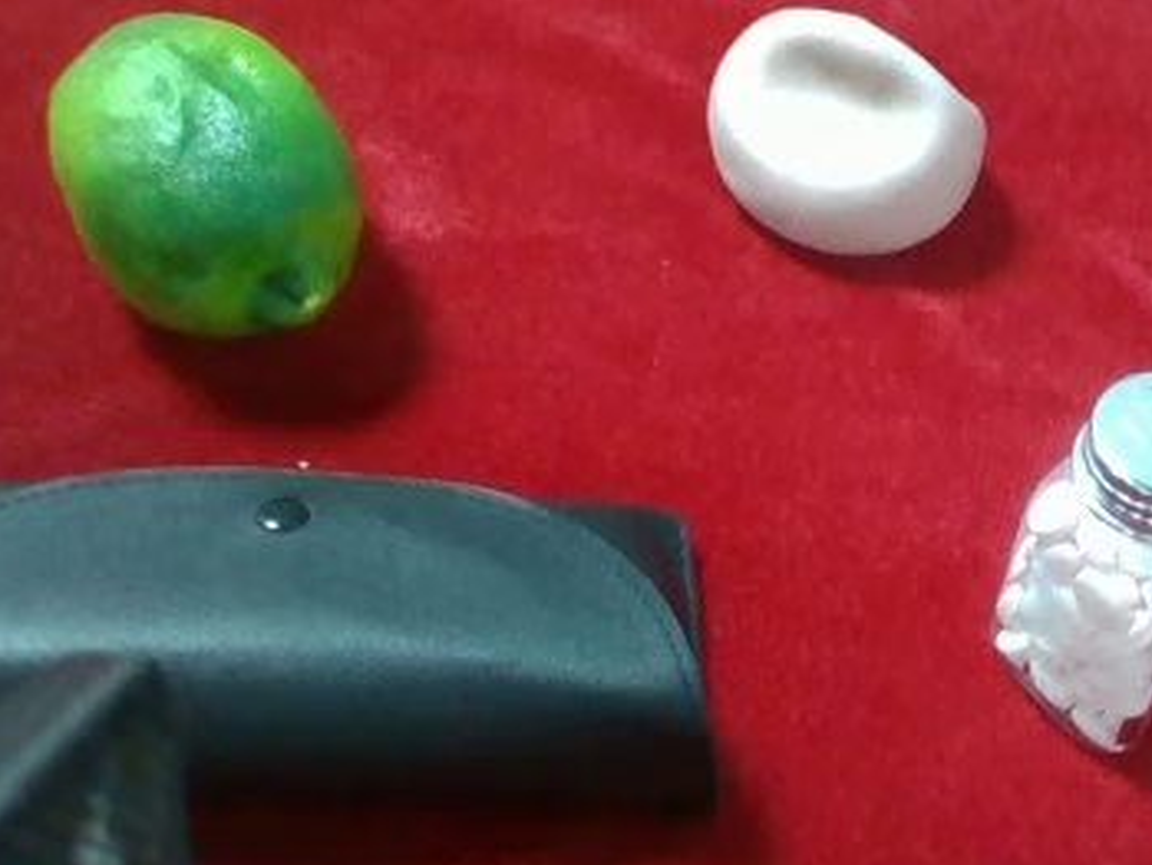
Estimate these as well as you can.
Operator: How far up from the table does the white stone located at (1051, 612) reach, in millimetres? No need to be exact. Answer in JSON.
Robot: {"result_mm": 37}
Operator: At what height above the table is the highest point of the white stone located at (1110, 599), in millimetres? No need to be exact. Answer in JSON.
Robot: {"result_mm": 55}
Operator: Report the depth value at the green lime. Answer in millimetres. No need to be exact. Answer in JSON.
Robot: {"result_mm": 428}
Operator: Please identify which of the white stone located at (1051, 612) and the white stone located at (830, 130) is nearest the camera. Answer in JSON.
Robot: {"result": "white stone located at (1051, 612)"}
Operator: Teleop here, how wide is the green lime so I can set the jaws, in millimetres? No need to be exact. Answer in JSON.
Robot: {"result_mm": 58}
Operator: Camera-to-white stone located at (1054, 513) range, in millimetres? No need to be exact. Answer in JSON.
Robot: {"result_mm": 398}
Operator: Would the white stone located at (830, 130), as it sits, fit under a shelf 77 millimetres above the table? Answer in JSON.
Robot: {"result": true}
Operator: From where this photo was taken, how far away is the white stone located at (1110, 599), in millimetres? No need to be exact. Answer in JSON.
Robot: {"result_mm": 394}
